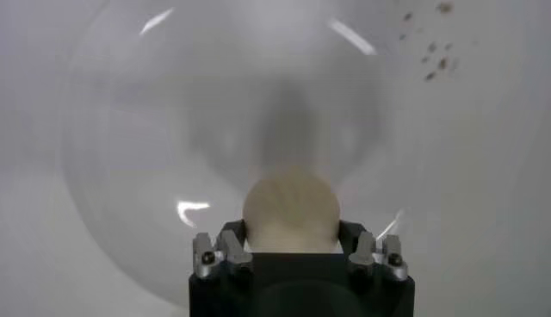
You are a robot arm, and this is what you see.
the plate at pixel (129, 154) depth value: 26 centimetres
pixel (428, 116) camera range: 29 centimetres
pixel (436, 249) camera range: 30 centimetres
